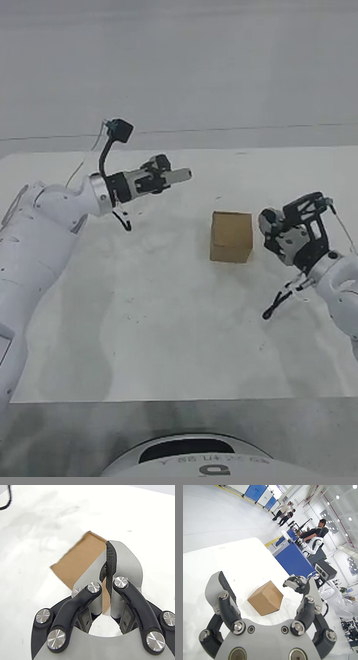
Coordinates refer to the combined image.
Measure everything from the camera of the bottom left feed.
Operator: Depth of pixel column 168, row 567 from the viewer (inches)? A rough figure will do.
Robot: 9 inches
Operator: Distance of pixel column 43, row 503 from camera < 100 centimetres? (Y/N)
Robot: Y
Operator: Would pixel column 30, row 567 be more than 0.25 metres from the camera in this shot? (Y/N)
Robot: Y
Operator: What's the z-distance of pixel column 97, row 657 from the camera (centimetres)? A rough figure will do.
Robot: 6 centimetres
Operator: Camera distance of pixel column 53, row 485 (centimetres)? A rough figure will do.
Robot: 45 centimetres
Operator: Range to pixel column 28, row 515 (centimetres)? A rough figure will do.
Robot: 41 centimetres
